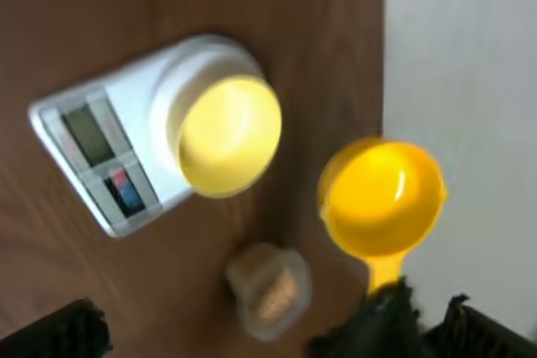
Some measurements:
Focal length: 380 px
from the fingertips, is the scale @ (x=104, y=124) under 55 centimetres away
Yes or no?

Yes.

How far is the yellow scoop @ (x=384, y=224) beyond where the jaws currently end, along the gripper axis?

~12.1 centimetres.

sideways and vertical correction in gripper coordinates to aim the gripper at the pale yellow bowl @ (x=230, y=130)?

Left by 4.9 centimetres / down by 4.8 centimetres.

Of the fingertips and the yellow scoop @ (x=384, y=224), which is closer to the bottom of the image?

The fingertips.

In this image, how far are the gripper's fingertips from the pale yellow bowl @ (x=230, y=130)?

~33.0 centimetres.

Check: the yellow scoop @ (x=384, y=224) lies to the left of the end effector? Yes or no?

No.

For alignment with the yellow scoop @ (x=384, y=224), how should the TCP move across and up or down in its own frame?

Right by 6.4 centimetres / down by 4.3 centimetres.

